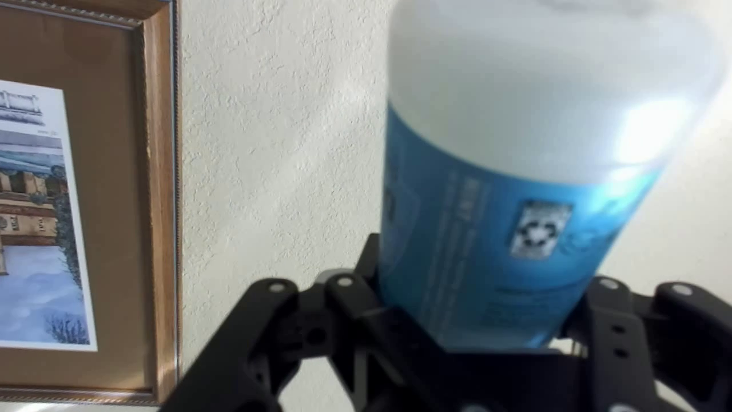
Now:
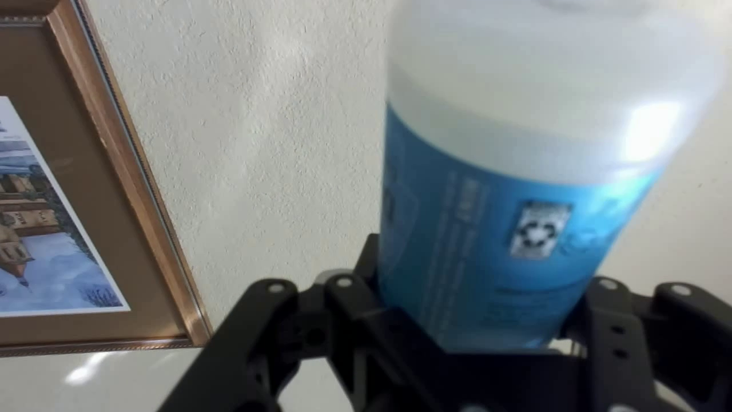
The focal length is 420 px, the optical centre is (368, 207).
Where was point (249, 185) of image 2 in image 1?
[276, 221]
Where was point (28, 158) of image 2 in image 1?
[55, 158]
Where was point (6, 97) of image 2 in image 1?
[60, 91]
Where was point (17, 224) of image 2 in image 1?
[7, 230]
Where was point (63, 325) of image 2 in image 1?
[5, 363]
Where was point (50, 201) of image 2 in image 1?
[58, 208]
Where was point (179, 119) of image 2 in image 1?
[229, 144]
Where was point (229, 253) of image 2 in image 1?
[230, 295]
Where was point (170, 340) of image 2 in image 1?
[131, 393]
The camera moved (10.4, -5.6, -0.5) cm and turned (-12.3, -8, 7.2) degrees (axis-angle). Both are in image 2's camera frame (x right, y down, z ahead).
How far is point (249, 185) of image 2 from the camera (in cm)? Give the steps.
In image 1: (276, 221)
Lens distortion: small
With the camera's turn undone = (276, 221) rotated by (12.3, 8, -7.2) degrees = (332, 139)
Shift in x = 332 - 249 = 83 px
Pixels from centre = 332 - 368 = -36 px
Depth = (focal length * move right - pixels from centre * move ahead) / shift = (420 * 10.4 - (-36) * (-0.5)) / 83 = (4368 - 18) / 83 = 4350 / 83 = 52.4 cm
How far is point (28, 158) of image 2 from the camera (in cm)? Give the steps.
In image 1: (55, 158)
Lens distortion: small
With the camera's turn undone = (55, 158) rotated by (12.3, 8, -7.2) degrees = (120, 107)
Shift in x = 120 - 28 = 92 px
Pixels from centre = 120 - 368 = -248 px
Depth = (focal length * move right - pixels from centre * move ahead) / shift = (420 * 10.4 - (-248) * (-0.5)) / 92 = (4368 - 124) / 92 = 4244 / 92 = 46.1 cm
